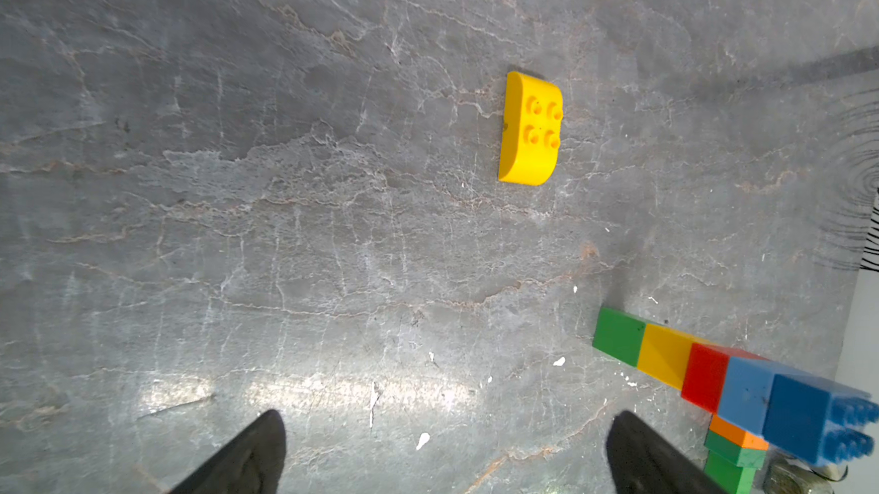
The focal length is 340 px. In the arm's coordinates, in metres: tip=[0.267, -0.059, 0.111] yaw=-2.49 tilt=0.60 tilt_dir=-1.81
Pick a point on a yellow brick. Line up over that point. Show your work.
Yellow brick: at (665, 348)
Spot straight below the gripper: (362, 311)
Error right in the image ≈ 0.184 m
Error up in the image ≈ -0.034 m
Image right, in the arm's axes = (cos(yaw), sin(yaw)) = (cos(-2.49), sin(-2.49)) = (-0.795, -0.606)
Image up, in the arm's axes = (-sin(yaw), cos(yaw)) = (0.606, -0.795)
Move = error right × image right + error up × image up = 0.184 × (-0.795, -0.606) + (-0.034) × (0.606, -0.795) = (-0.167, -0.084) m
New position = tip + move = (0.267, -0.059) + (-0.167, -0.084) = (0.100, -0.143) m
Length of the move = √((-0.167)² + (-0.084)²) = 0.187 m
Already lined up (within 0.02 m)? 0.187 ≥ 0.02, so no
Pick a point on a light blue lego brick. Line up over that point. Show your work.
Light blue lego brick: at (749, 379)
Spot straight below the gripper: (362, 311)
Error right in the image ≈ 0.174 m
Error up in the image ≈ -0.029 m
Image right, in the arm's axes = (cos(yaw), sin(yaw)) = (cos(-2.49), sin(-2.49)) = (-0.795, -0.606)
Image up, in the arm's axes = (-sin(yaw), cos(yaw)) = (0.606, -0.795)
Move = error right × image right + error up × image up = 0.174 × (-0.795, -0.606) + (-0.029) × (0.606, -0.795) = (-0.156, -0.082) m
New position = tip + move = (0.267, -0.059) + (-0.156, -0.082) = (0.111, -0.141) m
Length of the move = √((-0.156)² + (-0.082)²) = 0.176 m
Already lined up (within 0.02 m)? 0.176 ≥ 0.02, so no
